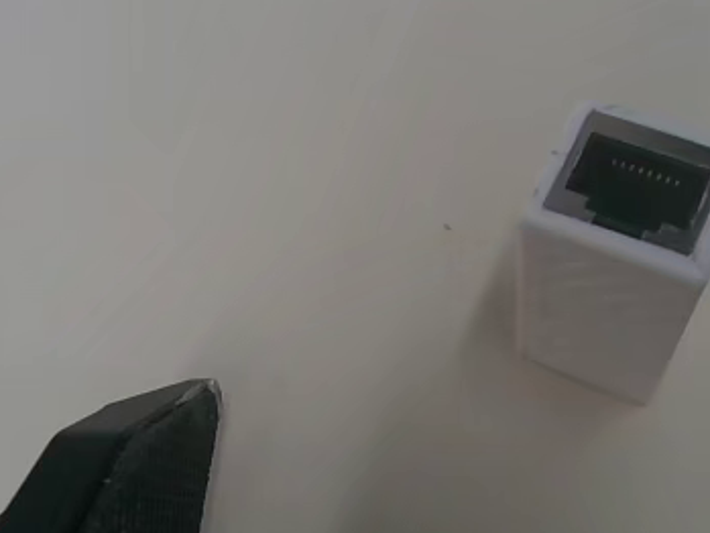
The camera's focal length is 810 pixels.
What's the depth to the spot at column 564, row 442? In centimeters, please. 9.9 cm
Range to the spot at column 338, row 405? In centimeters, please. 10.6 cm
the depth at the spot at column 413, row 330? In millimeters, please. 110 mm
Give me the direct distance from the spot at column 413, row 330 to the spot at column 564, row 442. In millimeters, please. 25 mm
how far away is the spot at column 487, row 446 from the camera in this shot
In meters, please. 0.100 m
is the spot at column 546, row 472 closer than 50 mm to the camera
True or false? false
